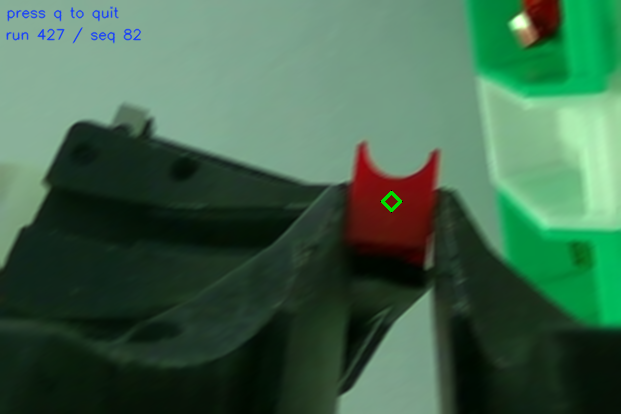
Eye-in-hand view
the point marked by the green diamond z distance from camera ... 14 cm
